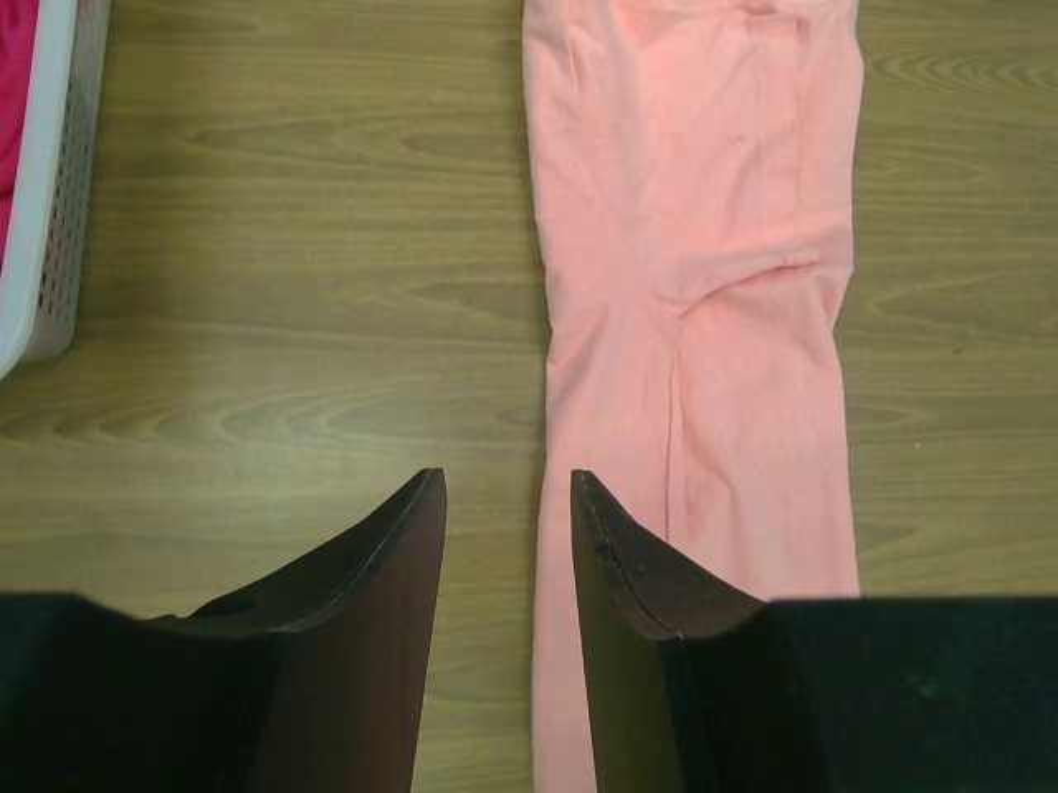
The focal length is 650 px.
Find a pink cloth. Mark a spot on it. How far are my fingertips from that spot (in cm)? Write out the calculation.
Where the fingertips would meet: at (505, 486), depth ≈ 14.9 cm
Pink cloth: at (691, 123), depth ≈ 40.1 cm
Forward = object depth - fingertip depth = 40.1 - 14.9 = 25.2 cm
Right of the fingertips ≈ 10.5 cm
Down from the fingertips ≈ -19.4 cm
Distance = sqrt(forward^2 + right^2 + down^2) = sqrt(25.2^2 + 10.5^2 + (-19.4)^2) = 33.5 cm
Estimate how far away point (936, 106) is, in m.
0.444
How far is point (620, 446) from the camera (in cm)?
37.5
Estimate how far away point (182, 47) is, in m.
0.378
